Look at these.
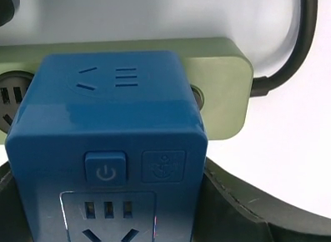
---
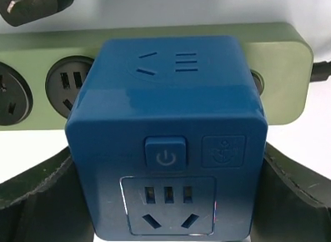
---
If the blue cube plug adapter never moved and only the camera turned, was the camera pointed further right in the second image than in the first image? no
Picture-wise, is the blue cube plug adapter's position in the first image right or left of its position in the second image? left
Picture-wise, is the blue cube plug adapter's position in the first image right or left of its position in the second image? left
